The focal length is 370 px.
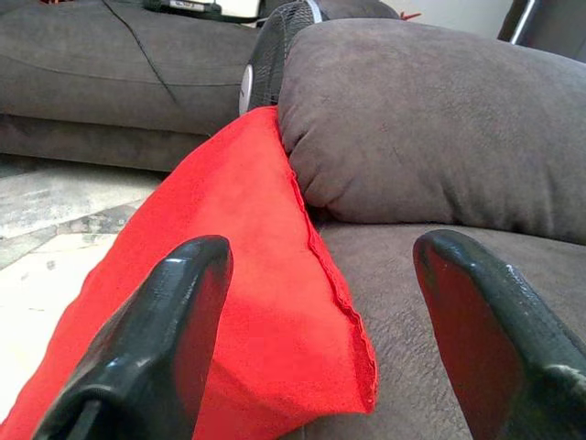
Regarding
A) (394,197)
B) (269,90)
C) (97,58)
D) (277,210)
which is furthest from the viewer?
(97,58)

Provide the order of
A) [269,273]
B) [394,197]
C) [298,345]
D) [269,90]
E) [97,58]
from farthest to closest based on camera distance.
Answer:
[97,58]
[269,90]
[394,197]
[269,273]
[298,345]

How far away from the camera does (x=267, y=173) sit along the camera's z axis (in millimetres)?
290

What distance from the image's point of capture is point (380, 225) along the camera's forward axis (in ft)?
0.992

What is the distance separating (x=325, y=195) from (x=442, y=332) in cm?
22.0

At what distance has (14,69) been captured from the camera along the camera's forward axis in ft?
2.667

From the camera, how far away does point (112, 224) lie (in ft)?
2.968

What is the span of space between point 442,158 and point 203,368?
276 millimetres

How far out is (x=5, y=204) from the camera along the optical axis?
908mm

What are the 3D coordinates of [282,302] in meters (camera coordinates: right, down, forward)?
(-0.005, 0.042, 0.185)

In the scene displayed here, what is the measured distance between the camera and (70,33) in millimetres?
818

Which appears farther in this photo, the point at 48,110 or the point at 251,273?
the point at 48,110

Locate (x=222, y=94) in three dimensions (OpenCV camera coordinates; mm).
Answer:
(-161, -285, 849)

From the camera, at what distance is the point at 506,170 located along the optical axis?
30.8 centimetres

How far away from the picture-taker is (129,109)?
863mm

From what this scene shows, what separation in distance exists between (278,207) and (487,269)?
18.8cm

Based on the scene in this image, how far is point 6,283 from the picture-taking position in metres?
0.725

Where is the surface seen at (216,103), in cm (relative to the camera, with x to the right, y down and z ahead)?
(-17.8, -26.8, 85.7)

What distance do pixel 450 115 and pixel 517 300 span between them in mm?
275

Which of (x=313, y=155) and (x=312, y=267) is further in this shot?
(x=313, y=155)

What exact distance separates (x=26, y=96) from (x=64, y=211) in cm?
27.8

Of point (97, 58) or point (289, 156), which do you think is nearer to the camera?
point (289, 156)

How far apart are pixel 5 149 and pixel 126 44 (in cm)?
44.7
